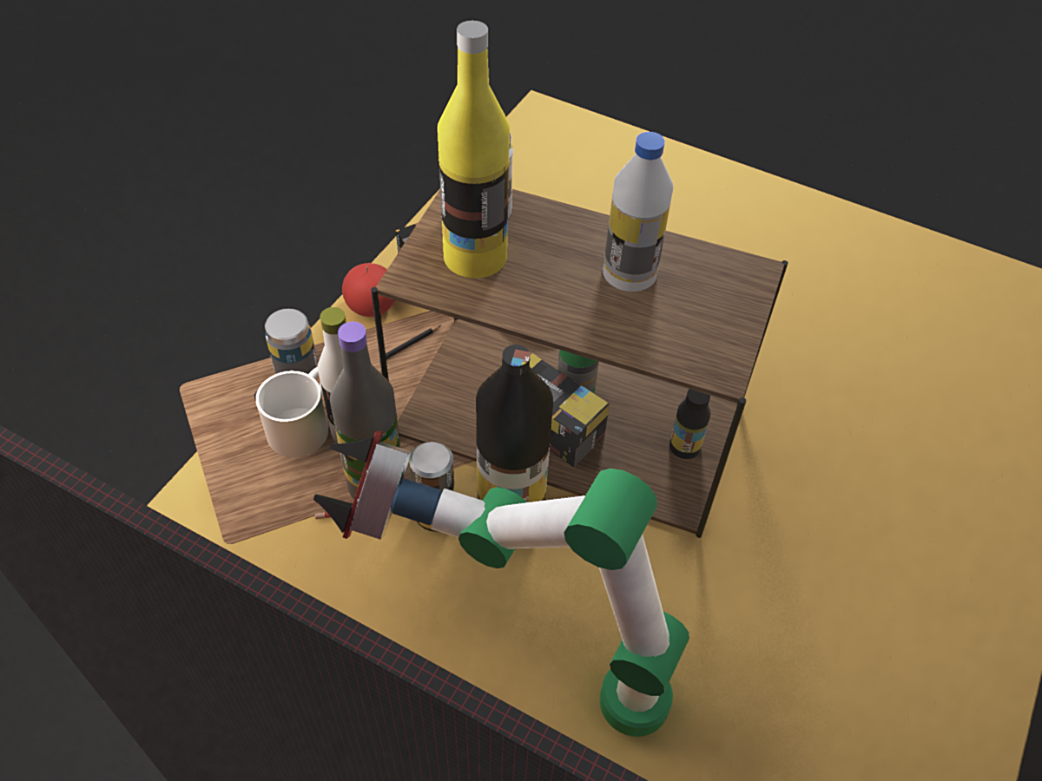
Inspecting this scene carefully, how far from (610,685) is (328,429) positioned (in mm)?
528

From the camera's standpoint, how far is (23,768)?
1777 millimetres

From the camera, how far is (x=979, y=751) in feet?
3.730

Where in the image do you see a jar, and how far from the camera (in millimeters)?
(290,342), 1369 millimeters

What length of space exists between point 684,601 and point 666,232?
457mm

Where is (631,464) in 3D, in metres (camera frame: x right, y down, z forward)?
(0.150, 0.100, 1.358)

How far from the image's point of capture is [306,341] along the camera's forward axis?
4.545 feet

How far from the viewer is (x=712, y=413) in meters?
1.416

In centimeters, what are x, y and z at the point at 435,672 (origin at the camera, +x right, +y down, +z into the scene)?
(-5.8, 19.2, 68.3)

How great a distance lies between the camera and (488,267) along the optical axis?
1172 mm

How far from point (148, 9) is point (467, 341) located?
242.1 cm

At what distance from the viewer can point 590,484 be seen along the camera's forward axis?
1.337 metres

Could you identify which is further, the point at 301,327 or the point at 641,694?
the point at 301,327

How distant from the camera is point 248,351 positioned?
93.94 inches

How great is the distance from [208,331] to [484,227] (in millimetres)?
1485

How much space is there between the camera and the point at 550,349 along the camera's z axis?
4.864 ft

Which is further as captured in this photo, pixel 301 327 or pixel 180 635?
pixel 301 327

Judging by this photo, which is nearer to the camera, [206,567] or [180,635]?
[206,567]

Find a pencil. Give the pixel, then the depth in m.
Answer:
(411,342), 1.483 m
